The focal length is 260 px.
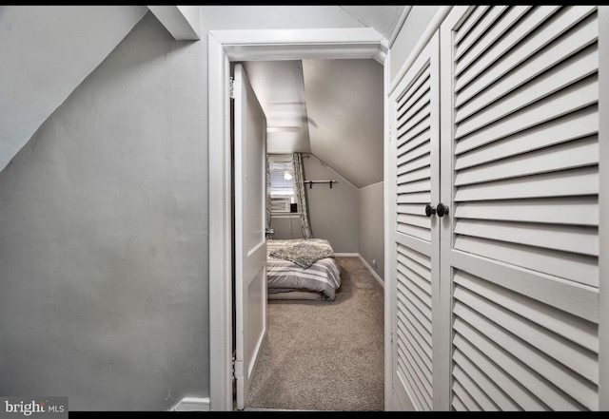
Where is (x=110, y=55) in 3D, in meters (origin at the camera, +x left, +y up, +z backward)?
(0.90, 0.72, -1.23)

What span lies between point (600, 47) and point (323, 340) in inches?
87.1

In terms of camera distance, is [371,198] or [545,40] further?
[371,198]

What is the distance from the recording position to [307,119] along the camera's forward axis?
10.7 feet

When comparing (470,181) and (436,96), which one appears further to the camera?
(436,96)

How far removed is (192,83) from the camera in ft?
4.03

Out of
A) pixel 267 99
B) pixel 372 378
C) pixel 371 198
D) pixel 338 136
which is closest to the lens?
pixel 372 378

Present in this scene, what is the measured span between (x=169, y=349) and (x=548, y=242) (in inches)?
58.1

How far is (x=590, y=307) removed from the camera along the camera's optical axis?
1.33 feet

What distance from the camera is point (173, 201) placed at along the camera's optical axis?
4.09 ft

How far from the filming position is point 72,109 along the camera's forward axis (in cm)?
125

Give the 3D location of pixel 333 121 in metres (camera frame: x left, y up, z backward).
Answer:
(-0.32, 0.97, -2.89)

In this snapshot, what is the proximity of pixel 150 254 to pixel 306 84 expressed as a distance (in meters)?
1.78

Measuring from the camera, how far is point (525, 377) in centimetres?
52

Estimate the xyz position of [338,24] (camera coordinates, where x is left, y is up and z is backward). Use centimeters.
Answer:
(-16, 85, -122)

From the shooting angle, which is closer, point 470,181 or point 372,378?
point 470,181

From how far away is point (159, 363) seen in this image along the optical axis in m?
1.27

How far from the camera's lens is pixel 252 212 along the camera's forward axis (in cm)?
168

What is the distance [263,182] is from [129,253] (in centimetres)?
102

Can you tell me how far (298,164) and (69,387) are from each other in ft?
15.0

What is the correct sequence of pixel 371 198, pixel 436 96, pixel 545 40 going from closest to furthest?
pixel 545 40 < pixel 436 96 < pixel 371 198

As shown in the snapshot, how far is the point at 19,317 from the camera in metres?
1.30

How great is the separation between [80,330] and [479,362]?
5.47ft
